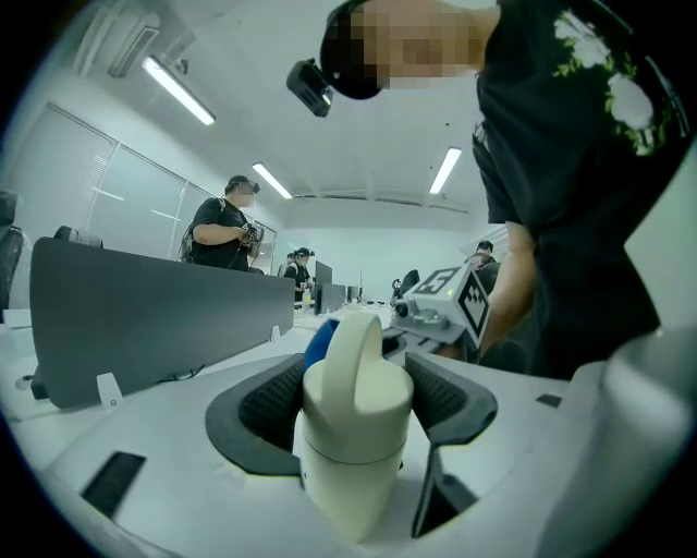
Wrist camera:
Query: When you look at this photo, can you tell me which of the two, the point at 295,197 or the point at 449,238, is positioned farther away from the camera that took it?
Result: point at 295,197
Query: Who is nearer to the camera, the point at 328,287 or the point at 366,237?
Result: point at 328,287
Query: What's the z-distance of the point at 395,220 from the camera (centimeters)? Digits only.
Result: 400
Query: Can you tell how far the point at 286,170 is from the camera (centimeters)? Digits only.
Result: 321
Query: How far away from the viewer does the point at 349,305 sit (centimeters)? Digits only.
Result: 180
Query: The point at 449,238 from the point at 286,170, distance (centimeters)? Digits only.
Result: 425
